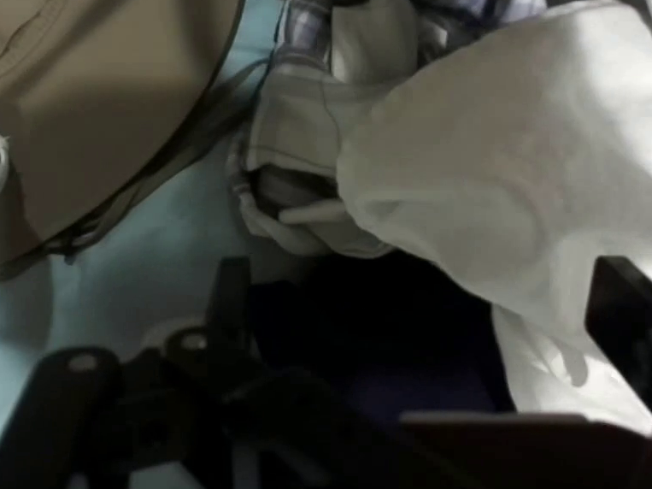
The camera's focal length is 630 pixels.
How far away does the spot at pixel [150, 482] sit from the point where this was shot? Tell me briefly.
The distance between the lens and the spot at pixel [150, 482] is 11.9 in.

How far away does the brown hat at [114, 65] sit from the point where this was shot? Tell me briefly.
The distance between the lens and the brown hat at [114, 65] is 11.9 in.

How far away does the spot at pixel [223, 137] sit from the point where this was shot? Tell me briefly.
The distance between the lens and the spot at pixel [223, 137] is 12.8 in.

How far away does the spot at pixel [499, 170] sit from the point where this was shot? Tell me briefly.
The distance between the lens and the spot at pixel [499, 170] is 7.4 in.

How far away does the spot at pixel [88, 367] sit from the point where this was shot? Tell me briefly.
The distance between the lens and the spot at pixel [88, 367] is 4.1 in.

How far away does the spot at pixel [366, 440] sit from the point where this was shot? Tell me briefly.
The distance between the lens and the spot at pixel [366, 440] is 3.3 in.

